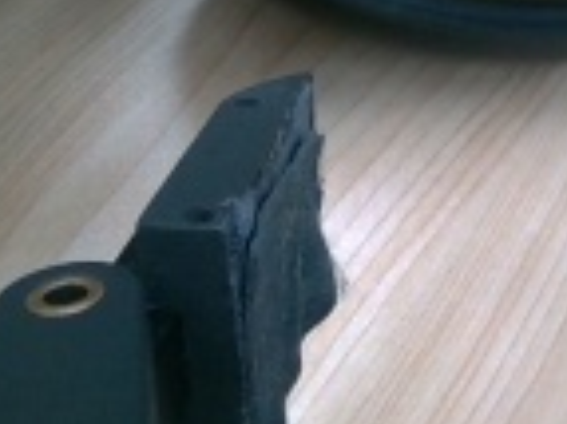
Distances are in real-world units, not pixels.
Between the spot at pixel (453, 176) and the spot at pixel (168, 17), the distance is 8.8cm.
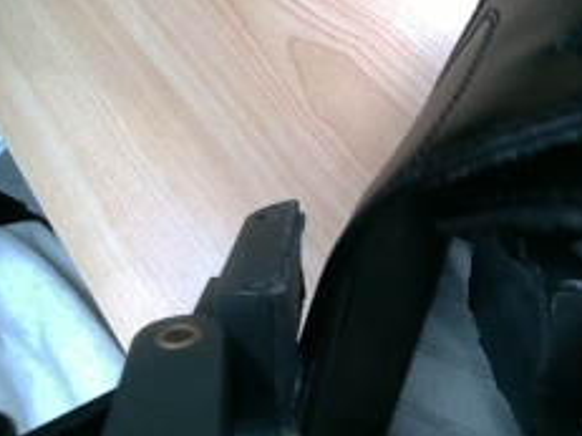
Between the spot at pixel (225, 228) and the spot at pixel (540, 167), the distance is 15.3cm.
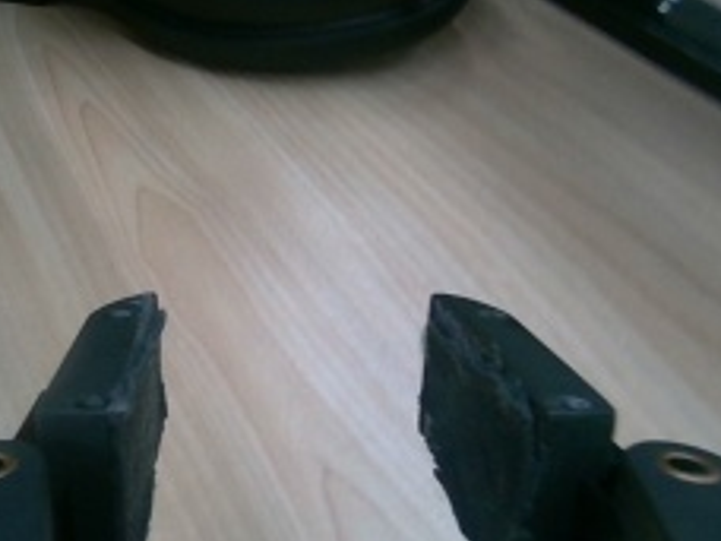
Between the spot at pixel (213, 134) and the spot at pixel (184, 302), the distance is 7.8cm.
